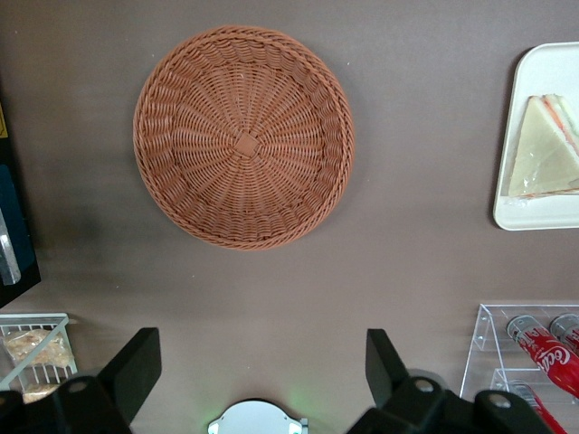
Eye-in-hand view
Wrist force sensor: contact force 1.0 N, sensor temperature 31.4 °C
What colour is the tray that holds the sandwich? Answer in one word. White
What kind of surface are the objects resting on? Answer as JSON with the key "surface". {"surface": "plain greyish-brown flat surface"}
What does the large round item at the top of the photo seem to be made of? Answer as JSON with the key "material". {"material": "wicker"}
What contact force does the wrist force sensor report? The wrist force sensor reports a contact force of 1.0 N.
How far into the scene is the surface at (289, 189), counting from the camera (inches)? Approx. 20.6 inches.
